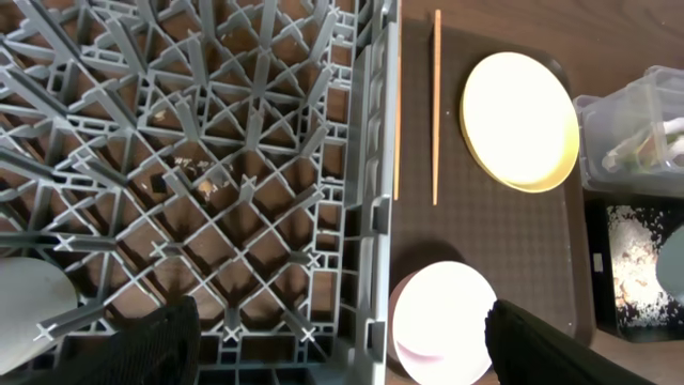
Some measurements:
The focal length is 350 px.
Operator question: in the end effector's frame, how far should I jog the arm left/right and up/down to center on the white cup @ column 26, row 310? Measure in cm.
Left by 19.9 cm / down by 8.9 cm.
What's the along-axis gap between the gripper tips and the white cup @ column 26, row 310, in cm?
Around 9.0 cm.
